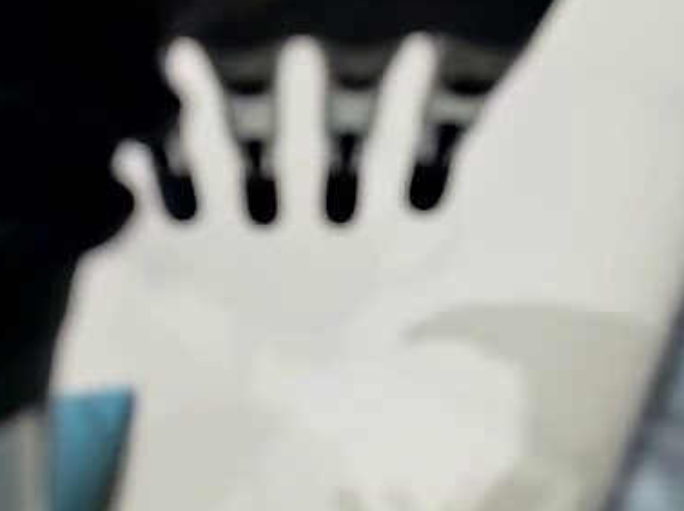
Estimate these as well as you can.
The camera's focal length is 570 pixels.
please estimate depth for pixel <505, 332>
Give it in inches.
12 in
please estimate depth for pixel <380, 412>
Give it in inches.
12 in
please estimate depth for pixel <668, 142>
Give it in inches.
14 in
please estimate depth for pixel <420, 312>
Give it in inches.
13 in
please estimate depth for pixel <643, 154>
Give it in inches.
14 in
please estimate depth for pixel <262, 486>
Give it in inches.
12 in
